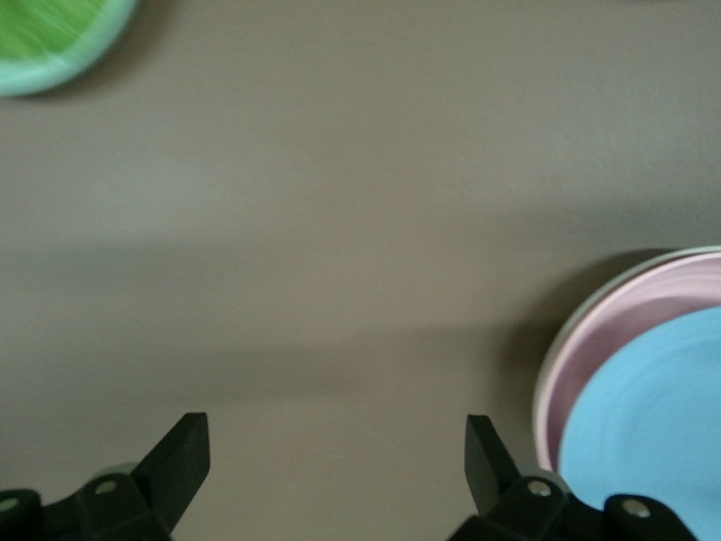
Measured in the wrist cam image, the pink plate at x=677, y=284's vertical distance from the end effector's aim line is five centimetres up.
The side offset from the fingertips to the pink plate at x=677, y=284 works out to nineteen centimetres right.
The forward distance from the fingertips along the tool axis to the light blue plate at x=642, y=433 is ten centimetres.
The TCP must translate sideways to align with the light blue plate at x=642, y=433, by eighteen centimetres right.
